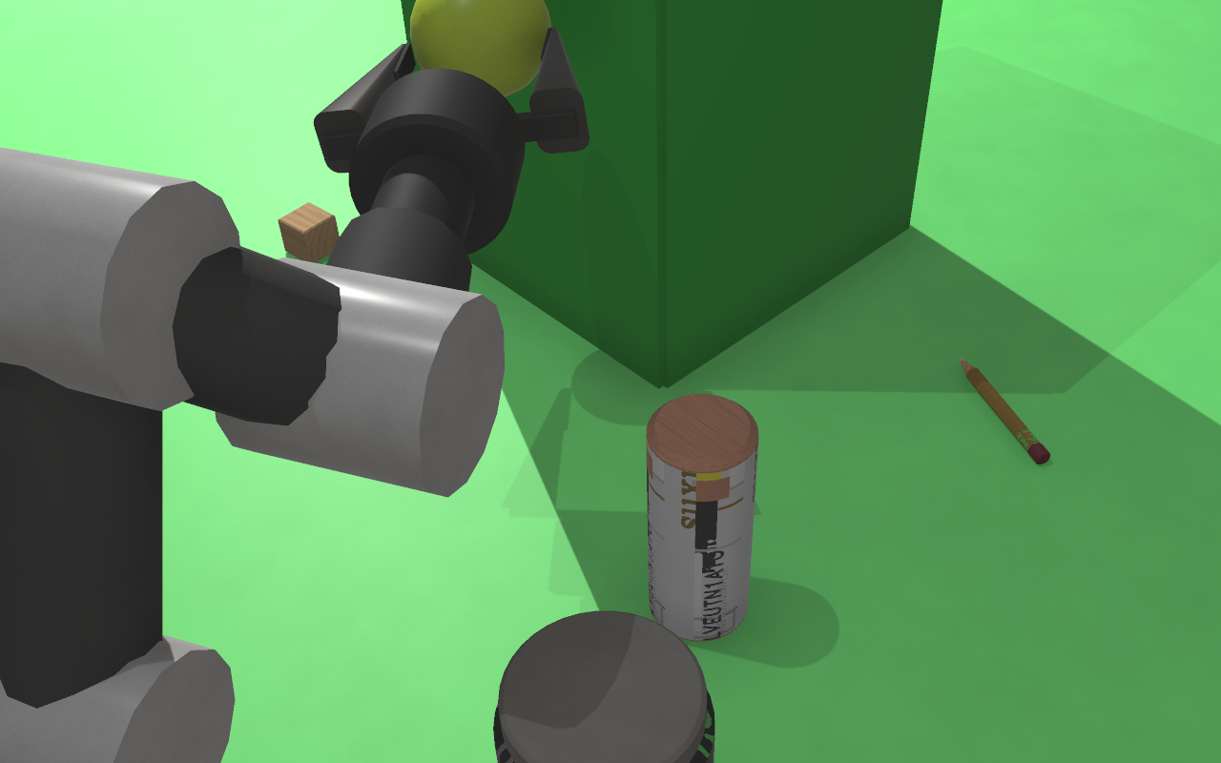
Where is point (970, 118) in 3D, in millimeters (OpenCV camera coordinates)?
(298, -218, 1063)

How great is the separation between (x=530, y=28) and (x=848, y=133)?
0.869 feet

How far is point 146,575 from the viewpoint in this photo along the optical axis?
42.6 centimetres

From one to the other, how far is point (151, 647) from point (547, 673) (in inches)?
5.81

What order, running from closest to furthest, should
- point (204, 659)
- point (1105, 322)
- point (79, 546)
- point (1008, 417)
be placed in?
point (79, 546)
point (204, 659)
point (1008, 417)
point (1105, 322)

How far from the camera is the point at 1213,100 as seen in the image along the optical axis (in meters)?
1.07

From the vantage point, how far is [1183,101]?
42.25 inches

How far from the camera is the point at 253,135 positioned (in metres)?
1.08

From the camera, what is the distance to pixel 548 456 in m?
0.78

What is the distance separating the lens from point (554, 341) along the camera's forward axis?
86.3 centimetres

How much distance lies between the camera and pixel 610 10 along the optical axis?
0.68 metres

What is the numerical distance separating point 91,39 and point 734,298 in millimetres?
749

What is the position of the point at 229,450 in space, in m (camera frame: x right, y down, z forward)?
(-0.236, 0.043, 0.794)

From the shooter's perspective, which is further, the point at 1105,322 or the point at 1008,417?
the point at 1105,322

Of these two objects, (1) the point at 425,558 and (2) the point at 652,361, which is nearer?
(1) the point at 425,558

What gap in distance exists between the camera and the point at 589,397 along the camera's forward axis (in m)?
0.82

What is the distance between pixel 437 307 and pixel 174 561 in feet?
1.24
